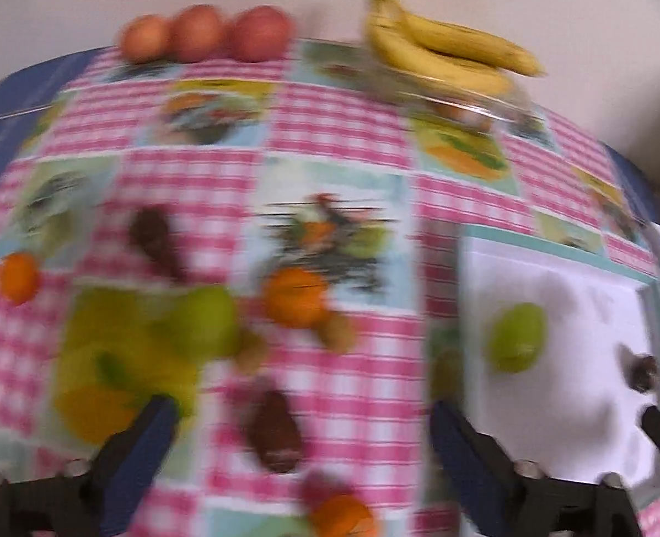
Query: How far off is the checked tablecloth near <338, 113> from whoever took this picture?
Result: Close to 29.9 centimetres.
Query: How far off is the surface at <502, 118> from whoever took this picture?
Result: Close to 29.8 centimetres.
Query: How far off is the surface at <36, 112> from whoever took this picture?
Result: Close to 27.7 centimetres.
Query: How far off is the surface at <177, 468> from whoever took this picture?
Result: Close to 15.2 centimetres.
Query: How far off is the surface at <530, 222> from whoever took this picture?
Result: Close to 27.1 centimetres.
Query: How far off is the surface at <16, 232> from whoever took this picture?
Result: Close to 20.1 centimetres.
